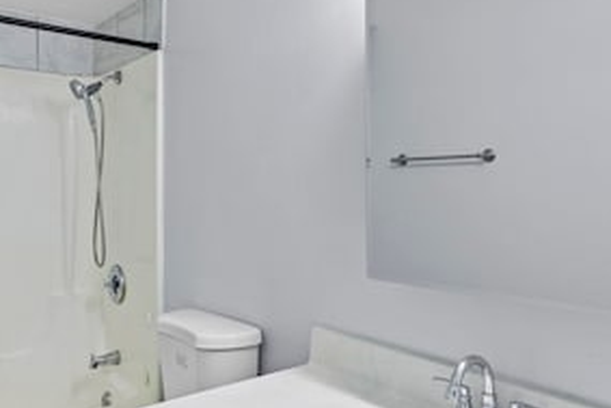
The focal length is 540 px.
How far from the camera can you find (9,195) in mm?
2343

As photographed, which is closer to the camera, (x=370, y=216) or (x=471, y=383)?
(x=471, y=383)

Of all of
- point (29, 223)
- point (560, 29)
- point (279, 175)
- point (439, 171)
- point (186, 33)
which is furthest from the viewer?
point (29, 223)

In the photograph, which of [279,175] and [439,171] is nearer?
[439,171]

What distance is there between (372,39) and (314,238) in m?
0.52

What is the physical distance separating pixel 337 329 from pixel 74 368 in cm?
160

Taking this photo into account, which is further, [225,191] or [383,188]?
[225,191]

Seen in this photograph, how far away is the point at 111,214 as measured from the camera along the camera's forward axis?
237cm

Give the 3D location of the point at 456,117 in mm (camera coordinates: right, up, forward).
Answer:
(300, 178, 1168)

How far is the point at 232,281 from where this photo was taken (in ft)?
5.64

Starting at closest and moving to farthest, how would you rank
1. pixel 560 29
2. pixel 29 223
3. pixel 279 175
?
pixel 560 29
pixel 279 175
pixel 29 223

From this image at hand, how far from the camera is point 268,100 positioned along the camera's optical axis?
1.57 meters

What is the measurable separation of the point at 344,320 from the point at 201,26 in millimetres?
1115

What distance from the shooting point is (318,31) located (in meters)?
1.43

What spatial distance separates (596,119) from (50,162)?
89.1 inches

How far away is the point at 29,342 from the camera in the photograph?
2.35 meters

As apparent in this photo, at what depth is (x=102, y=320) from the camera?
2397mm

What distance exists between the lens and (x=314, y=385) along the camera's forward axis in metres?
1.26

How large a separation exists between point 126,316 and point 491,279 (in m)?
1.60

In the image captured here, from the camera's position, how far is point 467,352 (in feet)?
3.72

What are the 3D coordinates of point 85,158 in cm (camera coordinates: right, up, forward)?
(-108, 22, 252)

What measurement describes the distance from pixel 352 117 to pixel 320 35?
25 cm

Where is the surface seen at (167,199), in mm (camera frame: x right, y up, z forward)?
(-539, 16, 2024)
